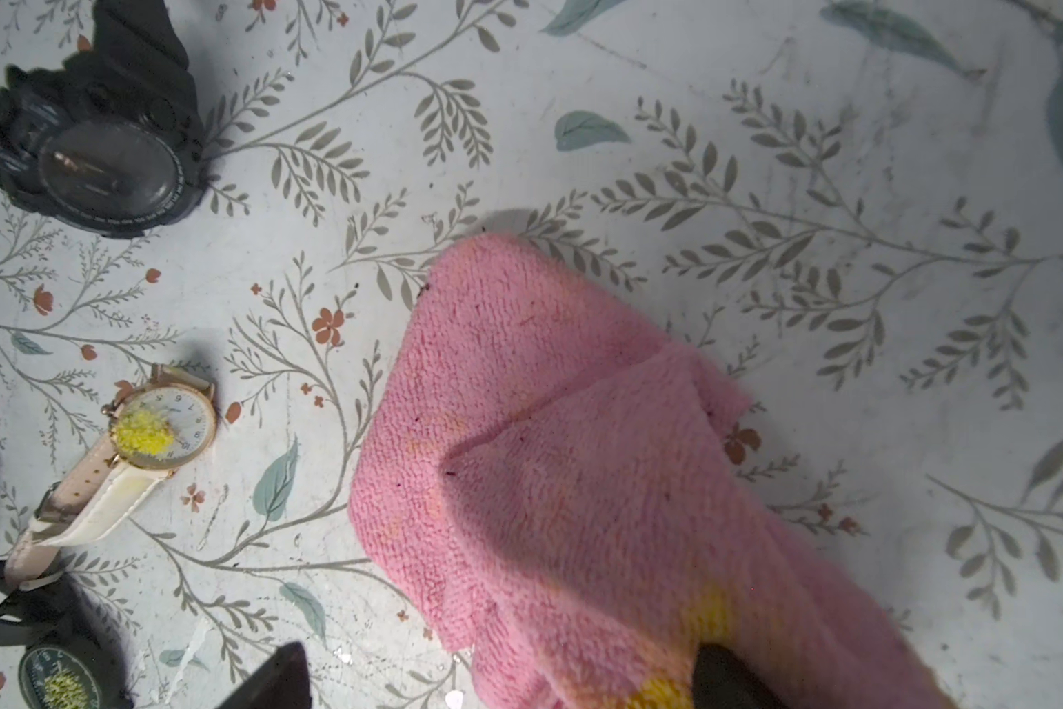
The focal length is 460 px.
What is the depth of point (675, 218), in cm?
14.1
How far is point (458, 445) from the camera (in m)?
0.15
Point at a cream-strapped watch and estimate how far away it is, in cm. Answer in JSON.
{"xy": [163, 421], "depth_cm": 16.7}
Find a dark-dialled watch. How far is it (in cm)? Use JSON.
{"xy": [71, 676], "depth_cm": 18.8}
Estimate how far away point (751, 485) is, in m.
0.14
